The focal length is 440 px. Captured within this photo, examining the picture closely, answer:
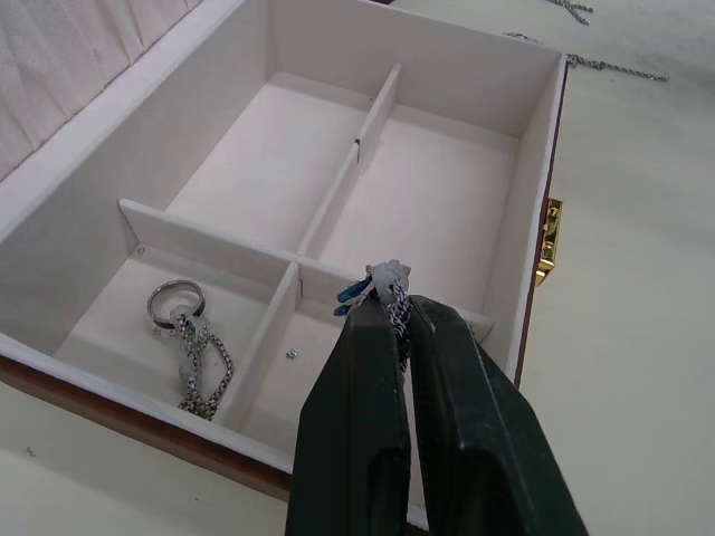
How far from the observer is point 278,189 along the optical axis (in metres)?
0.217

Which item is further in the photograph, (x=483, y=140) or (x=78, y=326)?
(x=483, y=140)

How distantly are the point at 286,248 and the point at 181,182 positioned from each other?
62mm

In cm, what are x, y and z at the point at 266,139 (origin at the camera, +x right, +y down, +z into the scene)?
(-4.9, -6.9, 23.6)

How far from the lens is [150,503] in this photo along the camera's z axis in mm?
146

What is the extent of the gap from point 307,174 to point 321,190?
13 mm

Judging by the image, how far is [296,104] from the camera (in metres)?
0.252

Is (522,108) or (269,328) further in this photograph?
(522,108)

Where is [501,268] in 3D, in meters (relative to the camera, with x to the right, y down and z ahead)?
(0.059, 0.000, 0.181)

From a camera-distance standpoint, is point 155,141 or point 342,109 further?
point 342,109

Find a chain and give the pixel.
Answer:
(388, 289)

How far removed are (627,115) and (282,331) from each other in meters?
0.260

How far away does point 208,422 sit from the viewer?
110 mm

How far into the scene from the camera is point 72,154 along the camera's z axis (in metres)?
0.160

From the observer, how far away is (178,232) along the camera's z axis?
175mm

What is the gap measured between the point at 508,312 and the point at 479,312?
50 mm

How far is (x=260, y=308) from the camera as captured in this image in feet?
0.582

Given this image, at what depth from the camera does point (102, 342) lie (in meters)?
0.163
